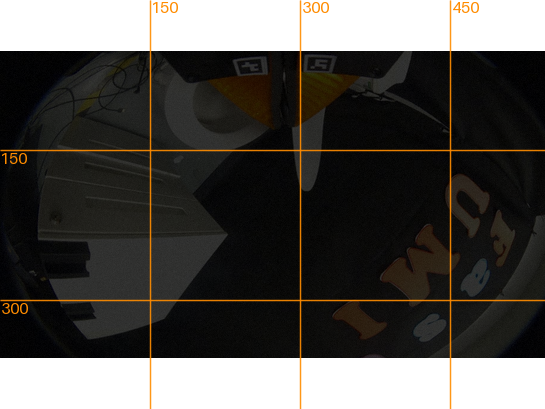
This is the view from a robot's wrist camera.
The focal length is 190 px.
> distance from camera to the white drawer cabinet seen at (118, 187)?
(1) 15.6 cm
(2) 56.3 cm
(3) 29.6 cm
(3)
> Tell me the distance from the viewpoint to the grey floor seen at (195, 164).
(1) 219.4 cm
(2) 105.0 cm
(2)
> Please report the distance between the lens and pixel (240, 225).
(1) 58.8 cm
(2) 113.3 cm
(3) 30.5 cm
(2)
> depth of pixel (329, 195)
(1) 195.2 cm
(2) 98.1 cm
(2)
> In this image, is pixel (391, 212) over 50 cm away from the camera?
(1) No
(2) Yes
(2)
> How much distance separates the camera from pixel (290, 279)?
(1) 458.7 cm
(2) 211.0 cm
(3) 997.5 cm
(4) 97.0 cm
(4)
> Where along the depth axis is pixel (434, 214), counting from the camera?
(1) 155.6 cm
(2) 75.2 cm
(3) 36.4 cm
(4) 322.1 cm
(2)
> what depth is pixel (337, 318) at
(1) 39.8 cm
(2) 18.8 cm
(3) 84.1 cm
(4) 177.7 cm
(3)
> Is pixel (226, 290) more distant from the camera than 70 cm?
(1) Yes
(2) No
(1)
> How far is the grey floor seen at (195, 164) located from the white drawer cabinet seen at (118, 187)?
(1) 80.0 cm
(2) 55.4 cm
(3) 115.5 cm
(1)
